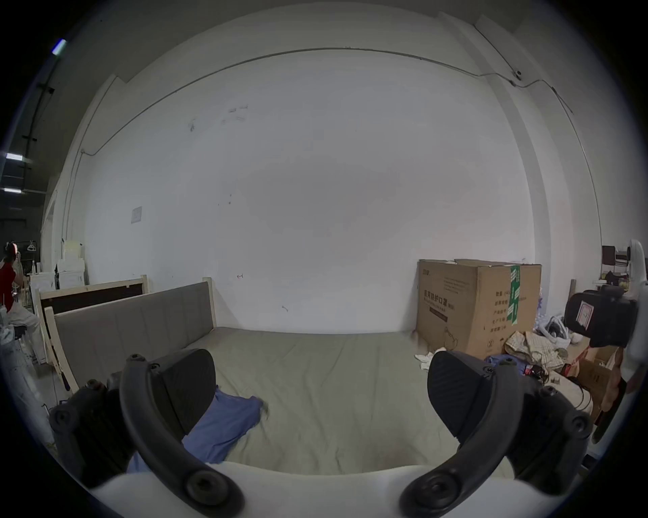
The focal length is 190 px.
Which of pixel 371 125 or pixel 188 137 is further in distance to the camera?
pixel 188 137

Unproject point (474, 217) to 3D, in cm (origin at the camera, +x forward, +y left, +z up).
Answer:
(114.5, -114.0, 32.6)

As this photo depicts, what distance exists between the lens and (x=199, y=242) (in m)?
1.31

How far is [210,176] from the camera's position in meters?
1.28

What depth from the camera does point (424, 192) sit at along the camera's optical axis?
117.1cm

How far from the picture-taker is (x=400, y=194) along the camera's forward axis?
1189 mm

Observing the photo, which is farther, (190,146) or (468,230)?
(190,146)

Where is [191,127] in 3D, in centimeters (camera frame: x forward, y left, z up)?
(128.2, 130.8, 129.8)

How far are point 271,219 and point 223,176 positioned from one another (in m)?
0.57

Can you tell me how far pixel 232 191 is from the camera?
127.5cm

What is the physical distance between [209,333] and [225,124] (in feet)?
5.62

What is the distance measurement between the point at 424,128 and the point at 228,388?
202.0cm

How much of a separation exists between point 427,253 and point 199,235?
169.7 cm

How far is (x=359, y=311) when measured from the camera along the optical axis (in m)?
1.24

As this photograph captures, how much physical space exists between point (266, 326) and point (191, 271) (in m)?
0.77

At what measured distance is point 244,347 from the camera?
1004 millimetres

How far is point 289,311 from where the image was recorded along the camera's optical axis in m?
1.28

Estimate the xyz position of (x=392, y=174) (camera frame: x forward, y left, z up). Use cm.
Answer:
(118.6, -47.1, 59.2)

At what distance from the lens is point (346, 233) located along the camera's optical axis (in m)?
1.23

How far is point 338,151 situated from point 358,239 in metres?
0.64
